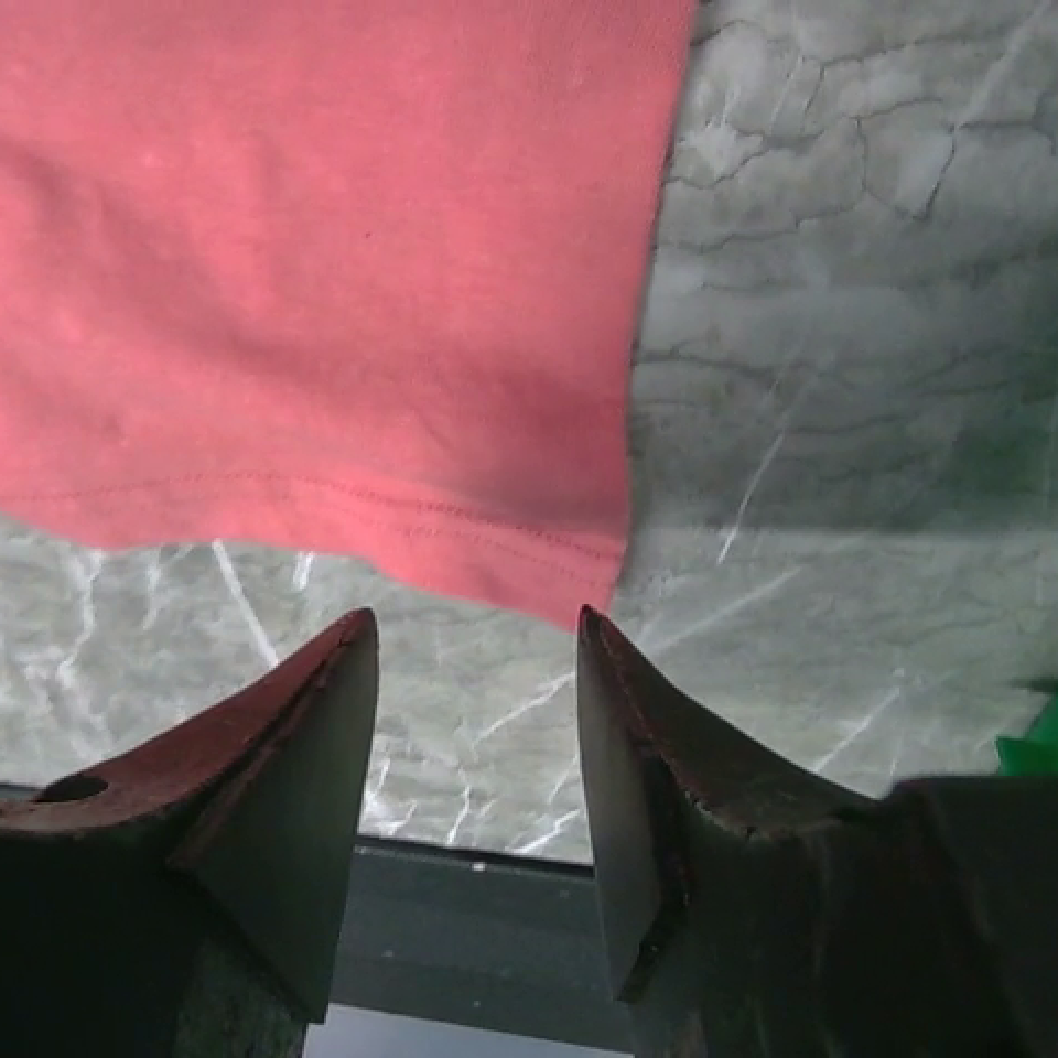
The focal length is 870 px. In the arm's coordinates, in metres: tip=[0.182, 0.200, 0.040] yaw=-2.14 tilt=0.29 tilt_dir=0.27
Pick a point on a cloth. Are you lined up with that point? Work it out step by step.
Cloth: pixel (146, 270)
Where the gripper would land: (513, 521)
Gap right in the picture ≈ -0.062 m
Gap up in the picture ≈ 0.049 m
Picture right, in the arm's axes = (cos(yaw), sin(yaw)) = (cos(-2.14), sin(-2.14)) = (-0.539, -0.842)
Picture up, in the arm's axes = (-sin(yaw), cos(yaw)) = (0.842, -0.539)
Move = gap right * picture right + gap up * picture up = -0.062 * (-0.539, -0.842) + 0.049 * (0.842, -0.539) = (0.075, 0.026) m
New position = tip + move = (0.182, 0.200) + (0.075, 0.026) = (0.257, 0.226) m
Length of the move = sqrt(0.075^2 + 0.026^2) = 0.079 m
Lined up (within 0.02 m)? 0.079 >= 0.02, so no
